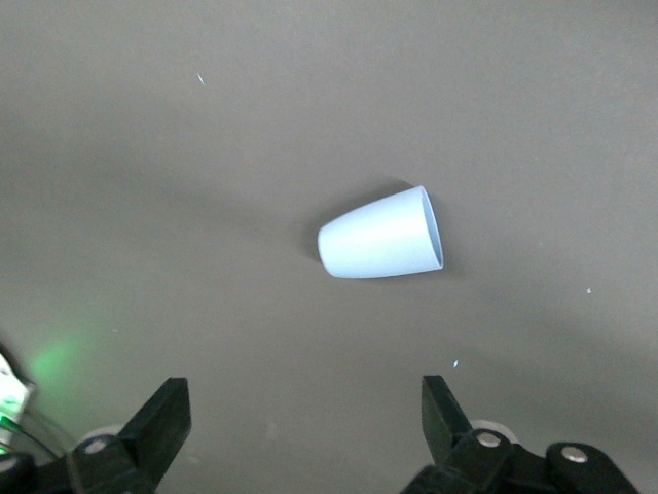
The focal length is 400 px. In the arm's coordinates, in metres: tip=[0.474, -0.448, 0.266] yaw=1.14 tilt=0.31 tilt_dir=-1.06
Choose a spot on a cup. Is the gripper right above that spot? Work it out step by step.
Cup: at (387, 237)
Where the gripper would land: (363, 243)
Gap right in the image ≈ 0.021 m
Gap up in the image ≈ 0.007 m
Image right, in the arm's axes = (cos(yaw), sin(yaw)) = (cos(1.14), sin(1.14)) = (0.418, 0.909)
Image up, in the arm's axes = (-sin(yaw), cos(yaw)) = (-0.909, 0.418)
Move = gap right × image right + gap up × image up = 0.021 × (0.418, 0.909) + 0.007 × (-0.909, 0.418) = (0.002, 0.022) m
New position = tip + move = (0.474, -0.448) + (0.002, 0.022) = (0.476, -0.426) m
Length of the move = √(0.002² + 0.022²) = 0.022 m
Lined up (within 0.02 m)? 0.022 ≥ 0.02, so no
